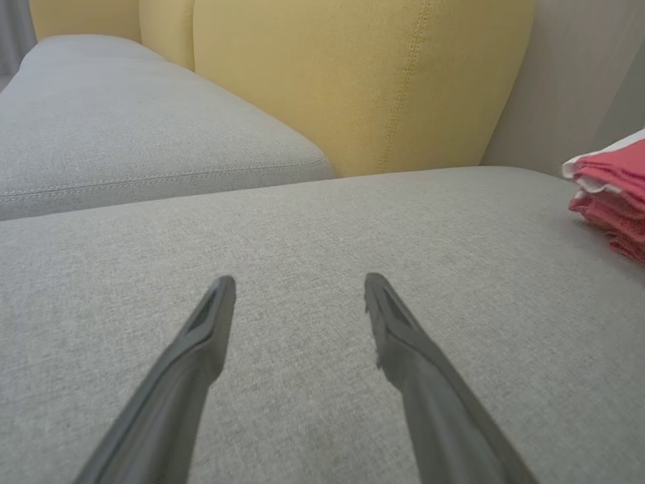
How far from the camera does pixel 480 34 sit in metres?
0.52

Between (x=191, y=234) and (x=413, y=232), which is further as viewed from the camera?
(x=413, y=232)

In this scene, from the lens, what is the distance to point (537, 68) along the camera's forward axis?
0.63 m

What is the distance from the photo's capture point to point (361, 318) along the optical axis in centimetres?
17.5

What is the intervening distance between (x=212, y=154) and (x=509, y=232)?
0.38 m

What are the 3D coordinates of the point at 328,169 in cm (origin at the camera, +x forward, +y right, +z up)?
(58.7, 0.9, 12.8)

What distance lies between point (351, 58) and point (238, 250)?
0.48 meters

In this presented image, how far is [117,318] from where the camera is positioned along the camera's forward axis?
152 millimetres

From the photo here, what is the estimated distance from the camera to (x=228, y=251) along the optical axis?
212 mm

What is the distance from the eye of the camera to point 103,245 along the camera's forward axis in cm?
20.6

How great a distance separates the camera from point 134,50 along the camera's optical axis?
1.46 metres

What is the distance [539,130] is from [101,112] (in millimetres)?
776

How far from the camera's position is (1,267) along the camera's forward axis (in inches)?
6.86

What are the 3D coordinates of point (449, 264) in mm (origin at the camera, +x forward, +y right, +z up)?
(233, 87, -16)

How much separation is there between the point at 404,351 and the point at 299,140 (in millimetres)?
562

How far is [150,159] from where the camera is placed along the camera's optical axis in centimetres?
42.4

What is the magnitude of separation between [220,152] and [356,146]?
248 millimetres

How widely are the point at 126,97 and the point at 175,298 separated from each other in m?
0.59

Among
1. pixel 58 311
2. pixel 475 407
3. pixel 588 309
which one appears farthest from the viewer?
pixel 588 309

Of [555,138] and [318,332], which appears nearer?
[318,332]

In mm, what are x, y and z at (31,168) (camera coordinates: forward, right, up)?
(356, -343, 88)

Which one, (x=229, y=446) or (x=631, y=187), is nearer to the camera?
(x=229, y=446)

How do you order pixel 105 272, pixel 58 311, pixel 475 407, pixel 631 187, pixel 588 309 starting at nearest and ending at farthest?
pixel 475 407, pixel 58 311, pixel 105 272, pixel 588 309, pixel 631 187
